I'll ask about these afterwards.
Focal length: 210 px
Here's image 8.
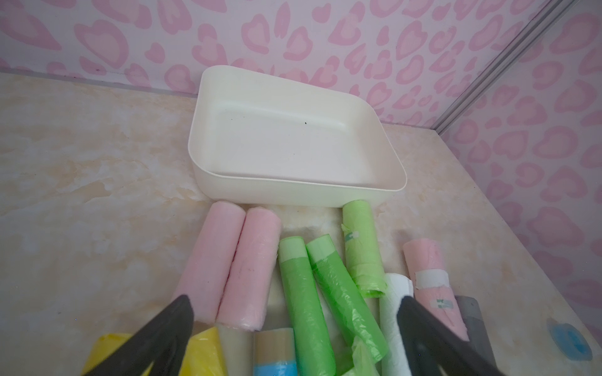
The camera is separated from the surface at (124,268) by 246 mm.
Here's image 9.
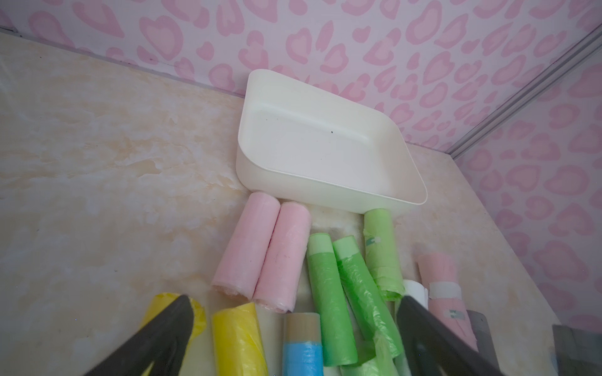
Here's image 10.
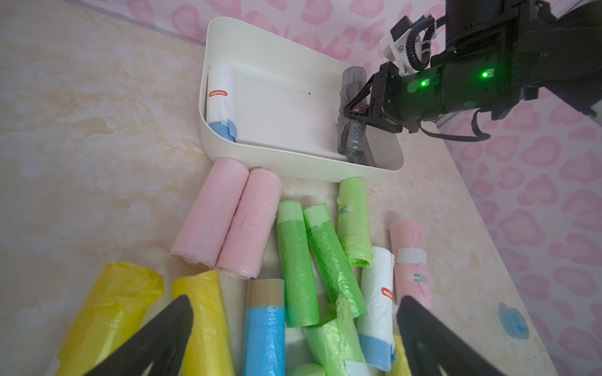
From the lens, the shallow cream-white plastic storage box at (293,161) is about 306 mm away.
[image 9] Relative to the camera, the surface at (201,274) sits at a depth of 260 mm.
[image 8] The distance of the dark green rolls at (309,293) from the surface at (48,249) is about 298 mm.
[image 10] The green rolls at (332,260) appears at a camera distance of 285 mm.
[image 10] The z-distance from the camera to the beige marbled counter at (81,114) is 273 mm.
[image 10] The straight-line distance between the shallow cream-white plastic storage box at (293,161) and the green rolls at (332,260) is 141 mm.
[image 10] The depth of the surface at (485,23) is 191 mm.
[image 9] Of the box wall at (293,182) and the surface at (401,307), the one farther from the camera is the box wall at (293,182).
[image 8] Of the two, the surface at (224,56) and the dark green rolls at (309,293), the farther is the surface at (224,56).
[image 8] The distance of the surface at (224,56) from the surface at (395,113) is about 500 mm.
